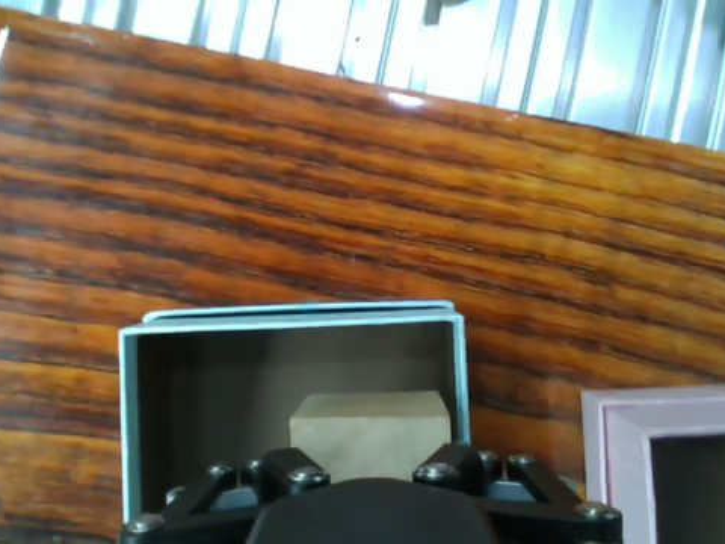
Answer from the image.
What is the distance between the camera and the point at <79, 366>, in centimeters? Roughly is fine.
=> About 37 cm.
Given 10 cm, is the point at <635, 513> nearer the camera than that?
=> No
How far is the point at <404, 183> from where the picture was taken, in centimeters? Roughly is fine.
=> I'd say 36 cm.
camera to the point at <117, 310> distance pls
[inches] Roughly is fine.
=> I'd say 14 in.
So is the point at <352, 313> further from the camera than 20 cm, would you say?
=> Yes
